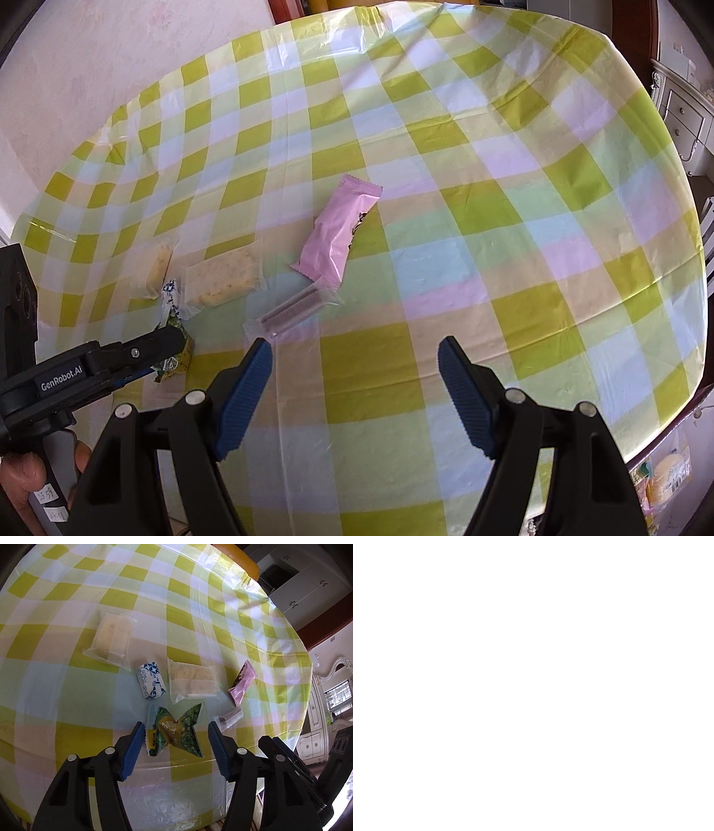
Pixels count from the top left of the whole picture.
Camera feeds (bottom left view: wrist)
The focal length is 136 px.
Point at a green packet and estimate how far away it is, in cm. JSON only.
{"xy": [176, 729], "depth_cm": 10.5}
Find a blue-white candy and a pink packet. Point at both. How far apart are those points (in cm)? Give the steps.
Blue-white candy: at (151, 681), depth ≈ 13.2 cm
Pink packet: at (242, 682), depth ≈ 20.2 cm
Offset in the image plane ≈ 13.1 cm
Depth offset = 20.2 − 13.2 = 7.0 cm
Total distance = √(offset in the image plane² + depth offset²) = √(13.1² + 7.0²) = 14.9 cm
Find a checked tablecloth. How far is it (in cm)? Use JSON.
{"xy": [66, 698], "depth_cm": 9.5}
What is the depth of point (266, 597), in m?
0.360
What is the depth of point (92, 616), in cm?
13.5
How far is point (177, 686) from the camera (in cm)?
14.2
